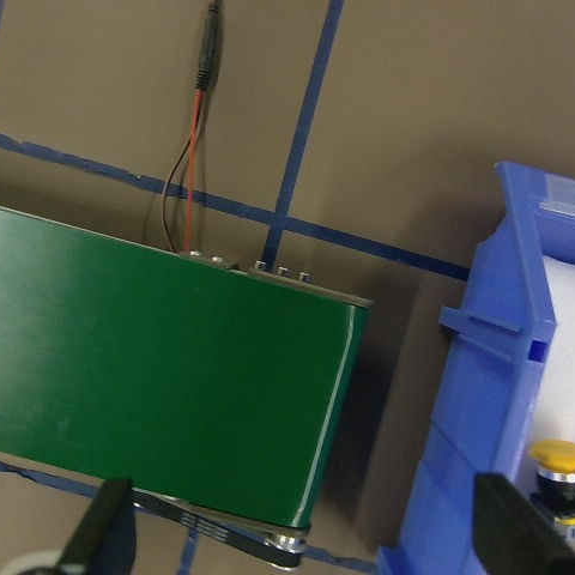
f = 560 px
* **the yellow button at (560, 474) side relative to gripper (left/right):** right
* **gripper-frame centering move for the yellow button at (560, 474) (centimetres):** 18 right, 8 down
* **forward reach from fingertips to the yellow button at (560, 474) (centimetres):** 20
